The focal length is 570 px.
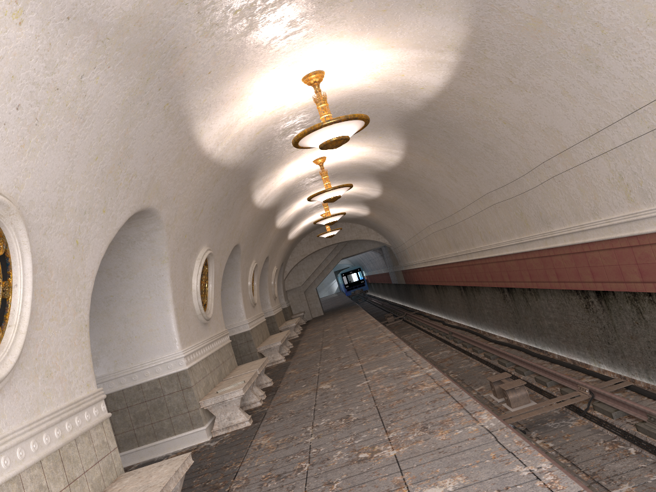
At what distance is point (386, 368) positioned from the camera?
855 cm

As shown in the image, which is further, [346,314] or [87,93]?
[346,314]

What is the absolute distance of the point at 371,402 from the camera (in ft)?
21.9

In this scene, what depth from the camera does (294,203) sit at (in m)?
15.8

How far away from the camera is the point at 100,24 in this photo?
3662 millimetres

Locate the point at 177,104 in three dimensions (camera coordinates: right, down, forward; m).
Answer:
(-1.44, -1.35, 5.44)

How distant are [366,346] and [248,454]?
19.0 feet

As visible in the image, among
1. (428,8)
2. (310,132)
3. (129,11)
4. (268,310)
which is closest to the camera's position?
(129,11)

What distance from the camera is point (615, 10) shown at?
4.60 metres

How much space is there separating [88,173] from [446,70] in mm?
4502

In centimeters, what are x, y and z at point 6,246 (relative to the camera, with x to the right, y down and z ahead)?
(-203, 1, 359)

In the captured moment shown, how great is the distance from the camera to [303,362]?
12263 millimetres

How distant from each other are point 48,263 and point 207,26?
7.50ft

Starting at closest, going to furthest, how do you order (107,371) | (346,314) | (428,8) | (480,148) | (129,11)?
(129,11) < (428,8) < (107,371) < (480,148) < (346,314)

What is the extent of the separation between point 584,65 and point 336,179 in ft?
31.8

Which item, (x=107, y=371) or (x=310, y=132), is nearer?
(x=310, y=132)

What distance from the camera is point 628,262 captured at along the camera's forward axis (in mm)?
6723

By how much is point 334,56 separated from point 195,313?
4380mm

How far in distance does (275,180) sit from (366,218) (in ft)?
39.5

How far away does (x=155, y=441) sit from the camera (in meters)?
7.45

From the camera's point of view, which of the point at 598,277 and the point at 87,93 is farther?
the point at 598,277

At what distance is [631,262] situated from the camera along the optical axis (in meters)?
6.67

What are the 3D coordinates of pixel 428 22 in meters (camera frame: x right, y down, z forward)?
(1.05, -2.33, 5.90)
